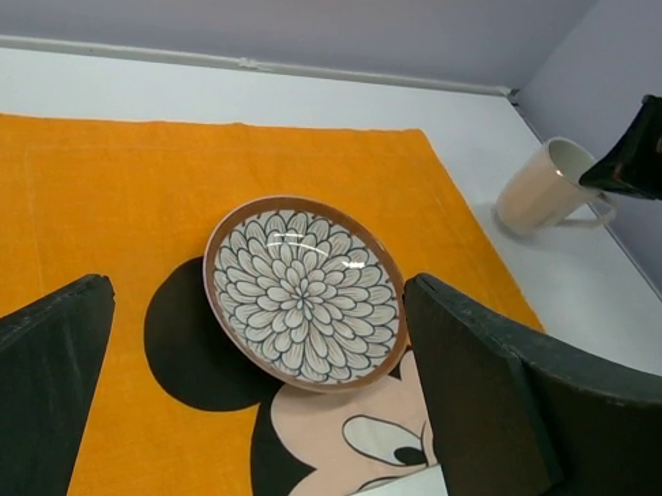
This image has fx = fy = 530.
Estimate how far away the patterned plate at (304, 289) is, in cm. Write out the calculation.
Physical size ≈ 20.2 cm
Edge pixels: (228, 215), (386, 373)
Apparent size = √((386 - 228)² + (373 - 215)²) = 223 px
Distance = focal length · physical size / apparent size = 530 · 20.2 / 223 = 48.0 cm
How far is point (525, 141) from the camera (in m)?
0.870
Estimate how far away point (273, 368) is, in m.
0.436
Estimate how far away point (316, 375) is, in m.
0.456
